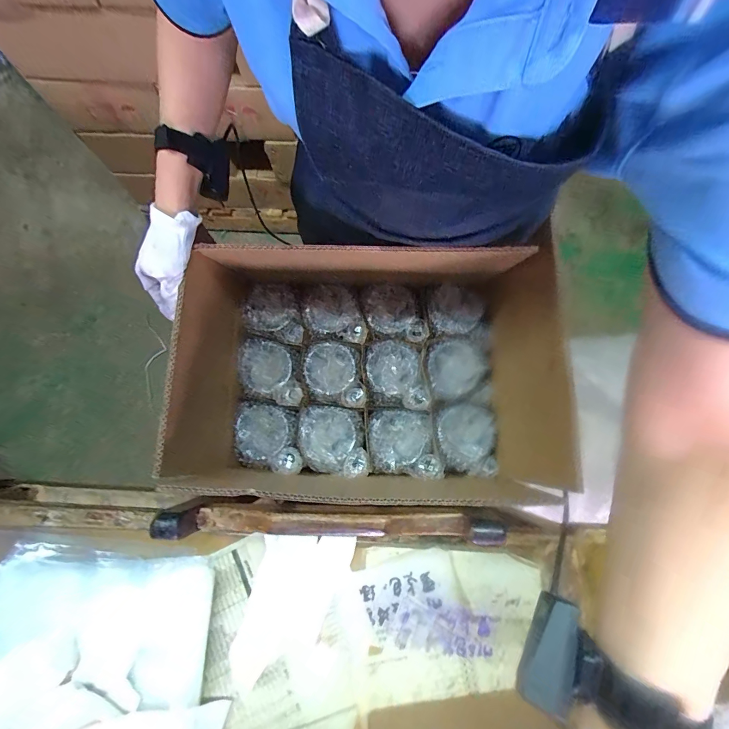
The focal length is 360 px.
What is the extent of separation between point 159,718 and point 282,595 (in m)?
0.158

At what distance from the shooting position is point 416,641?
425mm

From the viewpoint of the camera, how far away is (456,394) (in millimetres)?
621

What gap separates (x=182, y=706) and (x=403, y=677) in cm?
24.1

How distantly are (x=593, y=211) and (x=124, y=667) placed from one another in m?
0.720

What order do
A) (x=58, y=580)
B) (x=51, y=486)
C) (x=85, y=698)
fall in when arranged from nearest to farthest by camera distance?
1. (x=85, y=698)
2. (x=58, y=580)
3. (x=51, y=486)

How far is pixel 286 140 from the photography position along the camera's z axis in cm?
115.0

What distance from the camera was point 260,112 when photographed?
1.036 m

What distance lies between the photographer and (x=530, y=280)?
0.534 m

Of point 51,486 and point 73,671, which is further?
point 51,486

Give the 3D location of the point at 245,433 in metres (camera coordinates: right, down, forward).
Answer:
(-0.205, 0.119, 0.619)

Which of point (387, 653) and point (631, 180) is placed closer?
point (631, 180)

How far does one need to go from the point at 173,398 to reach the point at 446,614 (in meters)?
0.418

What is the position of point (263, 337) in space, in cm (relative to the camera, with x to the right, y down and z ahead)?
(-18.6, -5.0, 66.4)

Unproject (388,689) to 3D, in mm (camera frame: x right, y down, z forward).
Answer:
(27, 372, 412)

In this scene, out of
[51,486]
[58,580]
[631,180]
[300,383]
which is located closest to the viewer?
[631,180]

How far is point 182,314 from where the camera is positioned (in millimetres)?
452

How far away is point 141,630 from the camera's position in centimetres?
41.4

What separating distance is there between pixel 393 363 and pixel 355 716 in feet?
1.538

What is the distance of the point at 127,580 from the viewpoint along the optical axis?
1.435ft

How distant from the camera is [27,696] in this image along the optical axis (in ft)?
1.262

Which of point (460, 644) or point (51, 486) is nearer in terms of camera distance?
point (460, 644)

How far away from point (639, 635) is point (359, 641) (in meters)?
0.310
